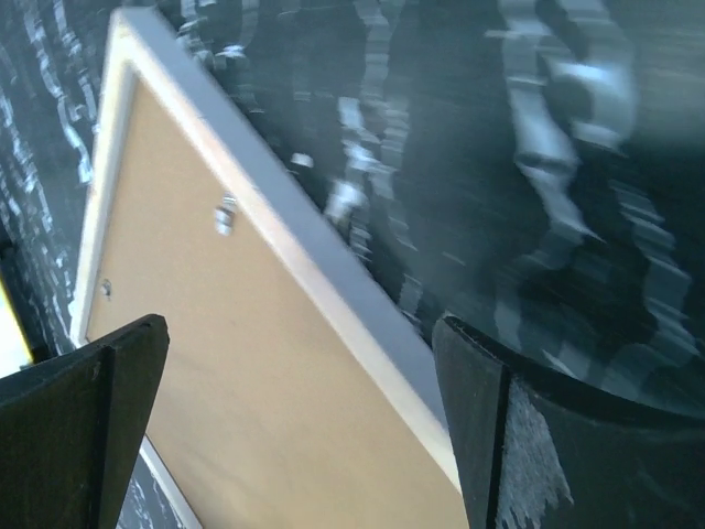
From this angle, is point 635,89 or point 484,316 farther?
point 484,316

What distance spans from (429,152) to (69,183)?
326mm

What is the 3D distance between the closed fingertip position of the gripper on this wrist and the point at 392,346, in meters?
0.048

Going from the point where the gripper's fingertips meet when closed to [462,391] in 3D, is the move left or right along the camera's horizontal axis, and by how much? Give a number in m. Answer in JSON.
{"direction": "right", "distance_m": 0.045}

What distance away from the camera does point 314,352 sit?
22.7 cm

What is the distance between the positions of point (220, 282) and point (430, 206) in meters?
0.136

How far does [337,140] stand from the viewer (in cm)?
18.4

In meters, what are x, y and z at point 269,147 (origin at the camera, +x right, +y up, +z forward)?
(-0.037, 0.052, 0.210)

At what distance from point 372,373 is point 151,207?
0.177 metres

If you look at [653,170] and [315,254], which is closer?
[653,170]

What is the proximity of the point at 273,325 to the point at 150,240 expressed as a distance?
11.5 cm

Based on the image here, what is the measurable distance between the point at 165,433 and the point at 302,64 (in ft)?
1.115

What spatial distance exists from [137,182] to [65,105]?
106mm

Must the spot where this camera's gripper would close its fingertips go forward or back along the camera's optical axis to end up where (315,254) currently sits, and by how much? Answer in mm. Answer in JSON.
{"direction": "forward", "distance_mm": 42}

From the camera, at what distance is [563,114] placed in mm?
133

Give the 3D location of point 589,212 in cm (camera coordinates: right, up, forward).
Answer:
(6.6, 1.5, 13.7)

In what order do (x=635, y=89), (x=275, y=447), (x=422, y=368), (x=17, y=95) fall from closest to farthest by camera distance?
(x=635, y=89) < (x=422, y=368) < (x=275, y=447) < (x=17, y=95)

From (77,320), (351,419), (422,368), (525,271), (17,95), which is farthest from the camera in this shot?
(77,320)

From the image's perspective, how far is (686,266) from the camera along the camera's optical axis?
0.127 m

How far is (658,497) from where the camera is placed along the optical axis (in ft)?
0.191

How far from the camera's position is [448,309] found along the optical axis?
0.583ft

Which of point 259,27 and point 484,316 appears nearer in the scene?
point 484,316

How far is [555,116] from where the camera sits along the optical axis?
0.134 metres

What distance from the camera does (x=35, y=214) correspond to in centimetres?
45.1

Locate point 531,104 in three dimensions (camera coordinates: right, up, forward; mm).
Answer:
(50, 45, 137)

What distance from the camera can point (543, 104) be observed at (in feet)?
0.444

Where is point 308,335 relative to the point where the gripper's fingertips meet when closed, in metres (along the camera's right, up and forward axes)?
(-0.004, -0.015, 0.077)
